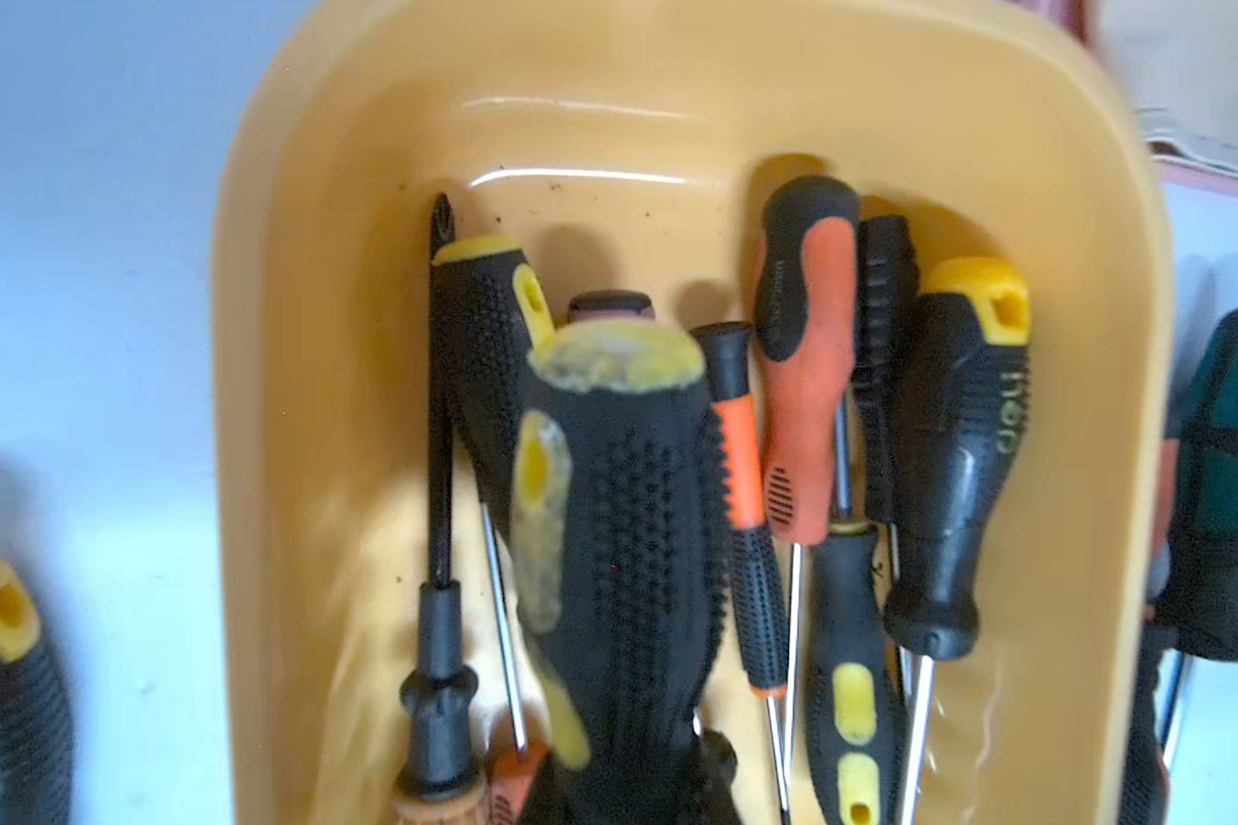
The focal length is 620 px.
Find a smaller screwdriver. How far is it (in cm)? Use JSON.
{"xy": [761, 619], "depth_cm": 16.0}
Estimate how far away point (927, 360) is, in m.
0.14
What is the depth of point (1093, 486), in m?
0.13
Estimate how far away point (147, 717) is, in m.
0.14
